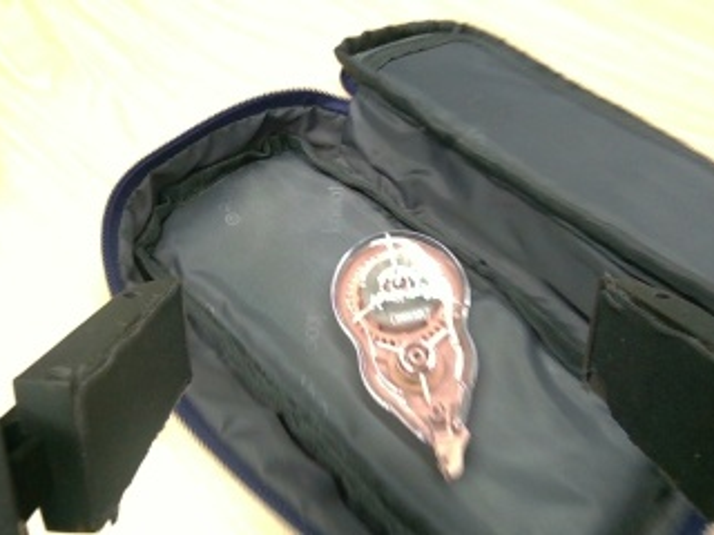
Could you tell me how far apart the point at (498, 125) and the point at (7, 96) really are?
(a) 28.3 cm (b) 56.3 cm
a
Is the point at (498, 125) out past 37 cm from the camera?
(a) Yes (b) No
b
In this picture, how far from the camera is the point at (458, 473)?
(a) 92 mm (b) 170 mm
b
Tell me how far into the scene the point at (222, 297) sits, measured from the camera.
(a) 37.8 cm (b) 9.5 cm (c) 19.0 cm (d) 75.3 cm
c
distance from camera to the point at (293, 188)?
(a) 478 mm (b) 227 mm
b
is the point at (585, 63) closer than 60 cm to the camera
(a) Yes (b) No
a
